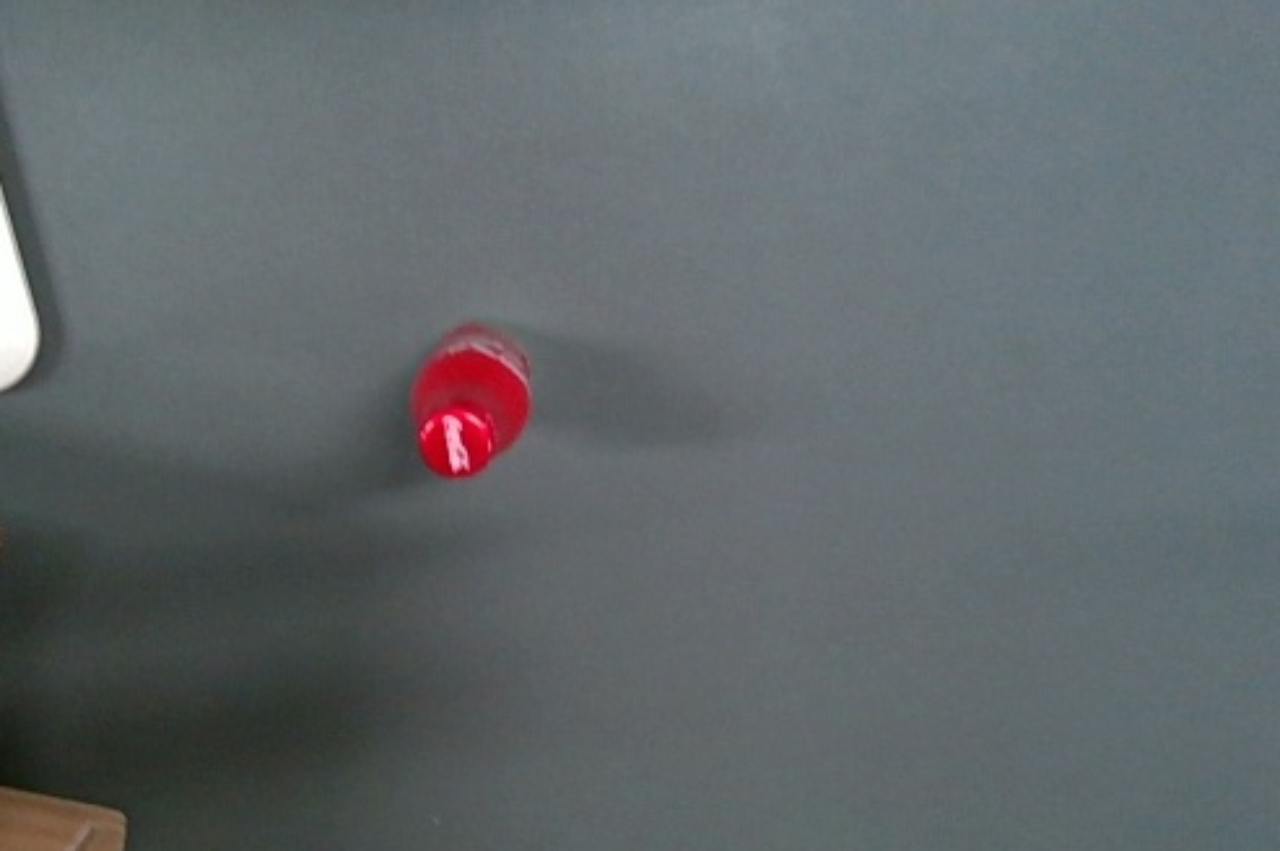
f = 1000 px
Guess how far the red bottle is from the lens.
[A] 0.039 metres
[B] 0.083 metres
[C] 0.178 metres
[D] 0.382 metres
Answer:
[D]
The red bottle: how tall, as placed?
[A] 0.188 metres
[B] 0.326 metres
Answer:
[A]
